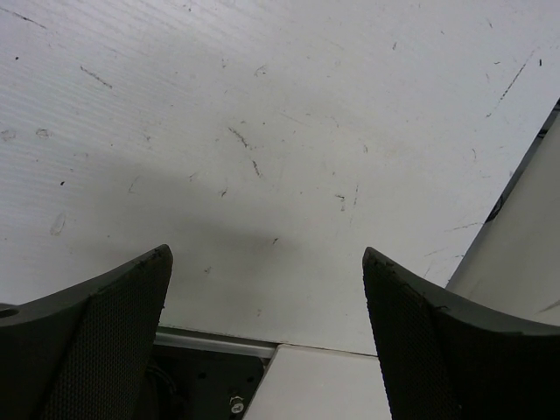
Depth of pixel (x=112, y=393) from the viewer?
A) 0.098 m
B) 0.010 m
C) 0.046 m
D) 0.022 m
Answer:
A
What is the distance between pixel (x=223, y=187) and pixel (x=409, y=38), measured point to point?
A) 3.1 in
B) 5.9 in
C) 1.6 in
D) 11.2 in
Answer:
B
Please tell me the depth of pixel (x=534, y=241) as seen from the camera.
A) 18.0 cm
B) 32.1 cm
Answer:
B
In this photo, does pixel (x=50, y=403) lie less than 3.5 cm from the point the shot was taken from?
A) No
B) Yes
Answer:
A
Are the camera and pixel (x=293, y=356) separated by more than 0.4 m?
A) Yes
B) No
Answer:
B
